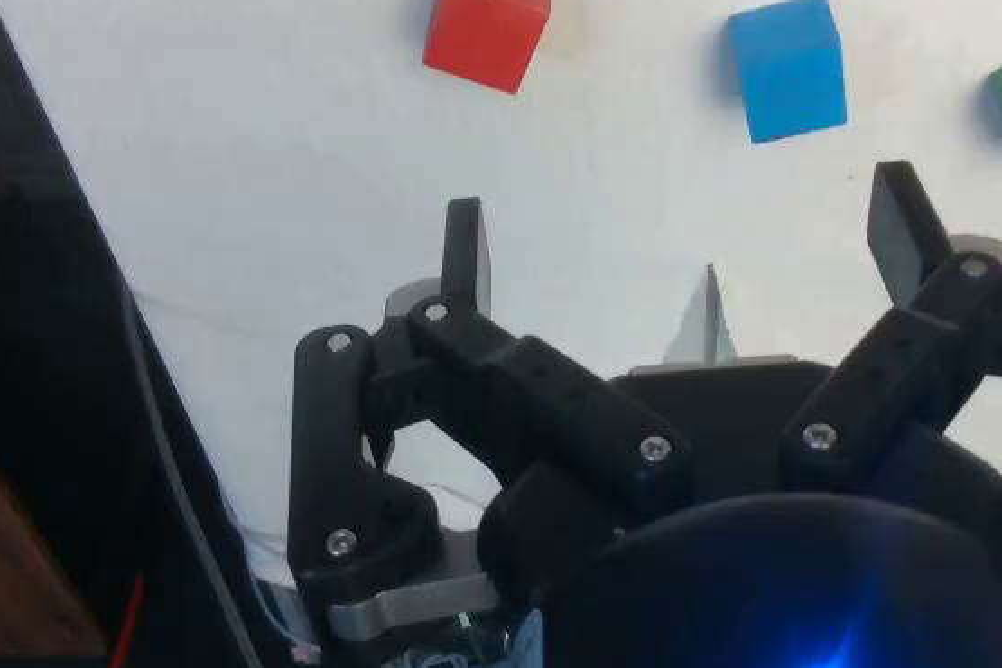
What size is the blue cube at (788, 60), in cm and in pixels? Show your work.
Actual size ≈ 6.7 cm
Endpoints: (777, 4), (804, 133)
Size in pixels = sqrt((804 - 777)^2 + (133 - 4)^2) = 132 px
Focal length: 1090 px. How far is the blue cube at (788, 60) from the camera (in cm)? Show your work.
Distance = focal length * actual size / size in pixels = 1090 * 6.7 / 132 = 55.3 cm
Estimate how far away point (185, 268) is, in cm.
71.0
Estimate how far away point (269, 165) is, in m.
0.648
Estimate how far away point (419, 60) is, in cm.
59.4
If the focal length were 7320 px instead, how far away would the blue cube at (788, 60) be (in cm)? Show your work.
Distance = focal length * actual size / size in pixels = 7320 * 6.7 / 132 = 371.5 cm
